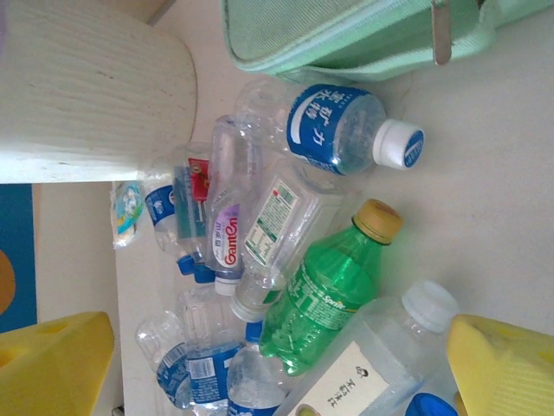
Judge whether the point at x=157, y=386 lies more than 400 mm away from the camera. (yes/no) Yes
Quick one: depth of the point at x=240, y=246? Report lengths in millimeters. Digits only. 339
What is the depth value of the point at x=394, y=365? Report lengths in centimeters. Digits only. 20.4
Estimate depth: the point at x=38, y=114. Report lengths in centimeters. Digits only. 32.7
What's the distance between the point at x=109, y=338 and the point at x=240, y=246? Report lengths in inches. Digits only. 9.7
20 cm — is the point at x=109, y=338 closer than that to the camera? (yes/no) Yes
